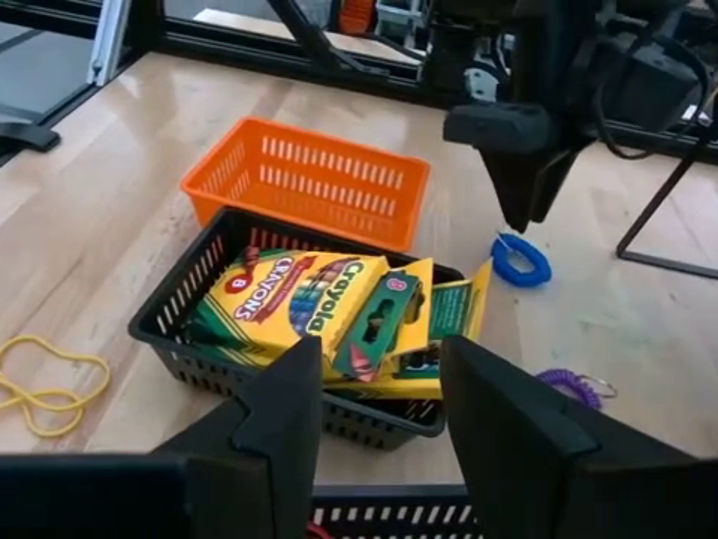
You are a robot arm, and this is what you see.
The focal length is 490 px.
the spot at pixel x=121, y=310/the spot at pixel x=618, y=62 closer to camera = The spot at pixel x=618, y=62.
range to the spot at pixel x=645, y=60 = 9.5 inches.
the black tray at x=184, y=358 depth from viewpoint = 9.2 inches.
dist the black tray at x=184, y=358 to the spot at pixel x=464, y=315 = 5.6 inches.
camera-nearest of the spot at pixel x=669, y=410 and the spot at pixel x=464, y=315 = The spot at pixel x=464, y=315.
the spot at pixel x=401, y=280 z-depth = 10.3 inches.
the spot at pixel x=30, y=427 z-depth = 9.1 inches.
